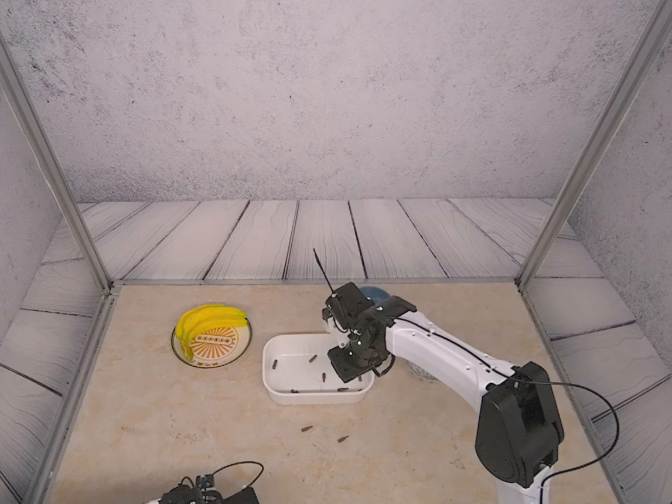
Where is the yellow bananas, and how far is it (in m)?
(193, 321), 1.075 m
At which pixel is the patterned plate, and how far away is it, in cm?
(212, 348), 108.3 cm
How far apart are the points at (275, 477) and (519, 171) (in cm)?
87.0
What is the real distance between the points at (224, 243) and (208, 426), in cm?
48.1
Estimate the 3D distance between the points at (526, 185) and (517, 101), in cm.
21.8
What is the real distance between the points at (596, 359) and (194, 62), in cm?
105.7
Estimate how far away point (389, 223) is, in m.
1.13
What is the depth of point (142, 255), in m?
1.21
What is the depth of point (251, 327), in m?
1.11
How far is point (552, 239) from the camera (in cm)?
112.8
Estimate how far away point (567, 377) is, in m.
1.08
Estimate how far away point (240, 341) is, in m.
1.10
